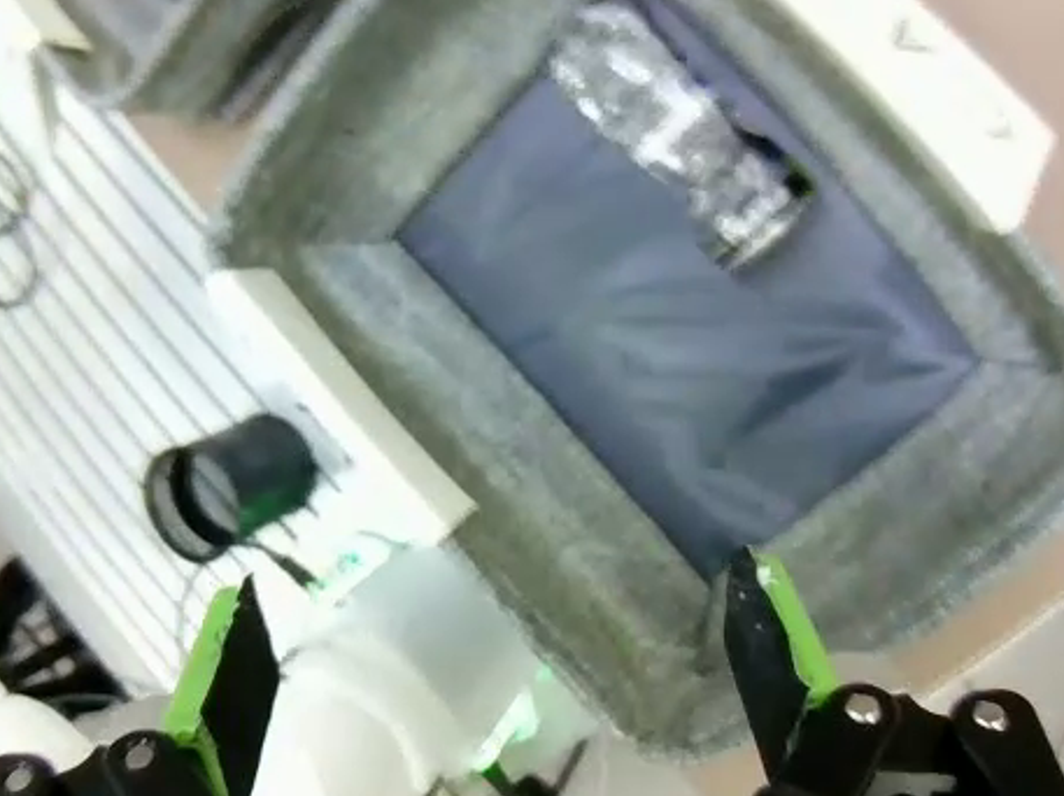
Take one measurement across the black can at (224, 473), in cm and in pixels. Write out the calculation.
Actual size ~ 7.0 cm
Opposite edges: (207, 438), (254, 532)
Apparent size = sqrt((254 - 207)**2 + (532 - 438)**2) = 105 px
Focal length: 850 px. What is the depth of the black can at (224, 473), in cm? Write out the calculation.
Depth = focal length * actual size / apparent size = 850 * 7.0 / 105 = 56.7 cm
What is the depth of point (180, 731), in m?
0.102
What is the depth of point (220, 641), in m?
0.123
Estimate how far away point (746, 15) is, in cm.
29.2
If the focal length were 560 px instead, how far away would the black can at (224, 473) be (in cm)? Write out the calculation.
Depth = focal length * actual size / apparent size = 560 * 7.0 / 105 = 37.3 cm
